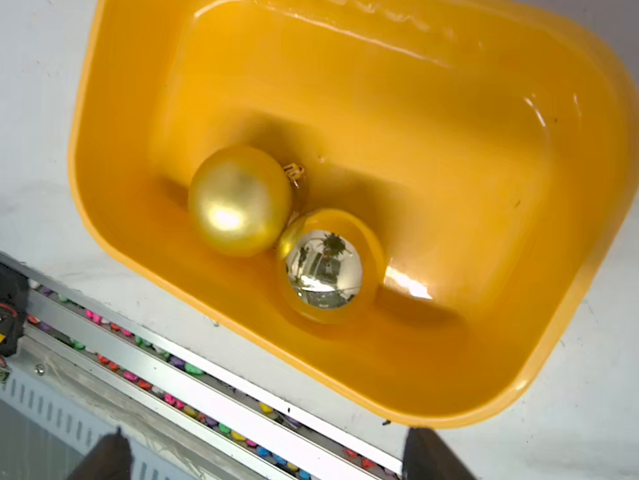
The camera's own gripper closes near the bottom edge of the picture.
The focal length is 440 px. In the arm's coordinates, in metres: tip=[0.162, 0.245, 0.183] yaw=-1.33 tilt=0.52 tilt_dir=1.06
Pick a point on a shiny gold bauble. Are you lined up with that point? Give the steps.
Shiny gold bauble: pixel (324, 266)
Going straight down, the gripper lands at: (373, 280)
Offset right in the picture ≈ -0.025 m
Offset up in the picture ≈ 0.006 m
Picture right, in the arm's axes = (cos(yaw), sin(yaw)) = (cos(-1.33), sin(-1.33)) = (0.238, -0.971)
Picture up, in the arm's axes = (-sin(yaw), cos(yaw)) = (0.971, 0.238)
Move = offset right × picture right + offset up × picture up = -0.025 × (0.238, -0.971) + 0.006 × (0.971, 0.238) = (0.000, 0.026) m
Goal = tip + move = (0.162, 0.245) + (0.000, 0.026) = (0.162, 0.271) m
Length of the move = √(0.000² + 0.026²) = 0.026 m
Lined up (within 0.02 m)? 0.026 ≥ 0.02, so no
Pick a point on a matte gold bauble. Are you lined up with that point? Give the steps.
Matte gold bauble: pixel (238, 199)
Going straight down, the gripper lands at: (373, 280)
Offset right in the picture ≈ -0.072 m
Offset up in the picture ≈ 0.037 m
Picture right, in the arm's axes = (cos(yaw), sin(yaw)) = (cos(-1.33), sin(-1.33)) = (0.238, -0.971)
Picture up, in the arm's axes = (-sin(yaw), cos(yaw)) = (0.971, 0.238)
Move = offset right × picture right + offset up × picture up = -0.072 × (0.238, -0.971) + 0.037 × (0.971, 0.238) = (0.019, 0.079) m
Goal = tip + move = (0.162, 0.245) + (0.019, 0.079) = (0.181, 0.324) m
Length of the move = √(0.019² + 0.079²) = 0.081 m
Lined up (within 0.02 m)? 0.081 ≥ 0.02, so no
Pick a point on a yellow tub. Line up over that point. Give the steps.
Yellow tub: pixel (593, 46)
Going straight down, the gripper lands at: (373, 280)
Offset right in the picture ≈ 0.078 m
Offset up in the picture ≈ 0.097 m
Picture right, in the arm's axes = (cos(yaw), sin(yaw)) = (cos(-1.33), sin(-1.33)) = (0.238, -0.971)
Picture up, in the arm's axes = (-sin(yaw), cos(yaw)) = (0.971, 0.238)
Move = offset right × picture right + offset up × picture up = 0.078 × (0.238, -0.971) + 0.097 × (0.971, 0.238) = (0.113, -0.053) m
Goal = tip + move = (0.162, 0.245) + (0.113, -0.053) = (0.275, 0.192) m
Length of the move = √(0.113² + (-0.053)²) = 0.125 m
Already lined up (within 0.02 m)? 0.125 ≥ 0.02, so no
